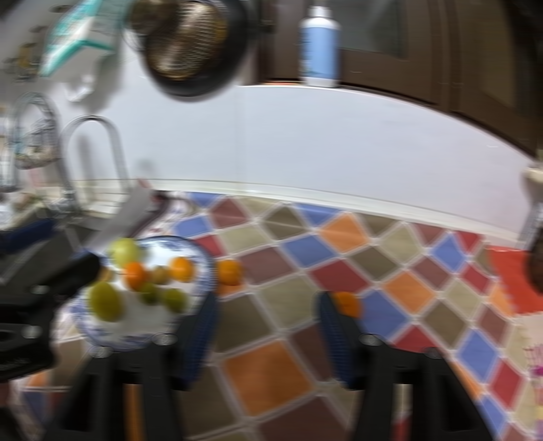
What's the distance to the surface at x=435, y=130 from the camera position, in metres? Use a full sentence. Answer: The z-distance from the camera to the surface at x=435, y=130 is 0.300 m.
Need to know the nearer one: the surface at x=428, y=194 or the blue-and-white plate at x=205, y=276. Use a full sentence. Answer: Of the surface at x=428, y=194 and the blue-and-white plate at x=205, y=276, the one in front from the camera's view is the blue-and-white plate at x=205, y=276.
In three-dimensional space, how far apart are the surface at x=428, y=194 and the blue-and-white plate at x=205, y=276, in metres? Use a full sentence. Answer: Between the surface at x=428, y=194 and the blue-and-white plate at x=205, y=276, the distance is 0.413 m.
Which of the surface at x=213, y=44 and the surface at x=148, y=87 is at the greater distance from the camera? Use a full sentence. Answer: Out of the surface at x=213, y=44 and the surface at x=148, y=87, the one further from the camera is the surface at x=148, y=87.
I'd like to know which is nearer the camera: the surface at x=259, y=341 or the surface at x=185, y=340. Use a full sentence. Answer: In the comparison between the surface at x=259, y=341 and the surface at x=185, y=340, the closer to the camera is the surface at x=185, y=340.
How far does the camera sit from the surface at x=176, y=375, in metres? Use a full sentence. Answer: The range from the camera to the surface at x=176, y=375 is 0.058 m.
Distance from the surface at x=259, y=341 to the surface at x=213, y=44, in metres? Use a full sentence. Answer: The direct distance between the surface at x=213, y=44 and the surface at x=259, y=341 works out to 0.422 m.
